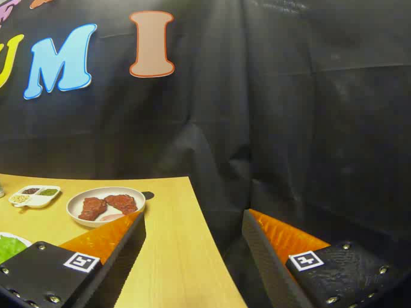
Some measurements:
please estimate depth for the white plate near [105, 206]
A rough figure will do. -> approximately 0.42 metres
Looking at this photo, what's the depth of the wooden table near [168, 274]? A rough figure will do. -> approximately 0.24 metres
So how far away from us is the spot at [221, 40] in this picture? A rough figure will do. -> approximately 0.59 metres
So how far is the white plate near [105, 206] from the wooden table near [168, 274]? A rough figure will do. -> approximately 0.27 metres
What's the camera's distance to the spot at [207, 49]? A rough figure will do. -> approximately 0.60 metres
